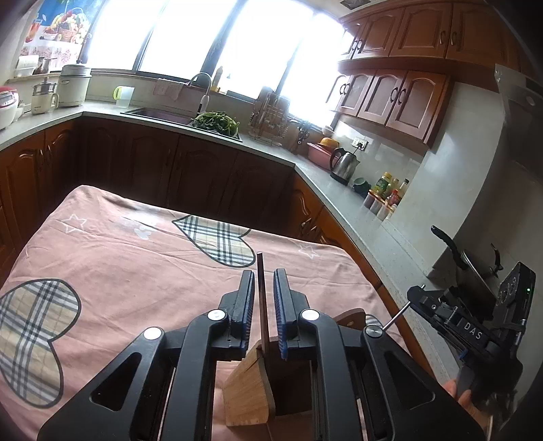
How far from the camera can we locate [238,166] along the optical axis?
3.925 feet

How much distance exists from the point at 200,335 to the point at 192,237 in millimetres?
385

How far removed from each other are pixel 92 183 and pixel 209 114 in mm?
917

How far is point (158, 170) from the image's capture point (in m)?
1.090

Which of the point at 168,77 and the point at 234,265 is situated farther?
the point at 168,77

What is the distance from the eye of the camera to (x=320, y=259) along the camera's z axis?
1.813 ft

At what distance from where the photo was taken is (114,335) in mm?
184

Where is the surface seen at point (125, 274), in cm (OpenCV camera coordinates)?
(-23.4, 8.7, 27.2)

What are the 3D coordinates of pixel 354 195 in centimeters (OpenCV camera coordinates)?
(52.4, -15.6, 124.8)

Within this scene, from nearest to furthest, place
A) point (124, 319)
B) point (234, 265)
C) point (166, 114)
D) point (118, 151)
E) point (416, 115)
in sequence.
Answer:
1. point (124, 319)
2. point (234, 265)
3. point (416, 115)
4. point (118, 151)
5. point (166, 114)

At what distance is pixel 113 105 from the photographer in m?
1.062

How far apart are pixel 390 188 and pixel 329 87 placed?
1093 mm

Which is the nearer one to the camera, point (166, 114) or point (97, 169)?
point (97, 169)

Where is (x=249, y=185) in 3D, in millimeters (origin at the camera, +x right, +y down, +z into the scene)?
(-133, -213, 1273)

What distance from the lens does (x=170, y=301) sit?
27.6cm

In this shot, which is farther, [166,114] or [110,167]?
[166,114]

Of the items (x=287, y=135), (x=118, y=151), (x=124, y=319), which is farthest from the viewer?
(x=287, y=135)

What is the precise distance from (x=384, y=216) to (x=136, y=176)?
4.744 ft

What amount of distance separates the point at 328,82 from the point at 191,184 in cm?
161.1

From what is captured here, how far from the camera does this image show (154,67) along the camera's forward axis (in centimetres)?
124.5

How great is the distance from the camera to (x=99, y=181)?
3.218 ft

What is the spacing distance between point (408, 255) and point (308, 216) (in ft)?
1.691

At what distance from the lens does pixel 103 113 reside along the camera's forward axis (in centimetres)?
82.4
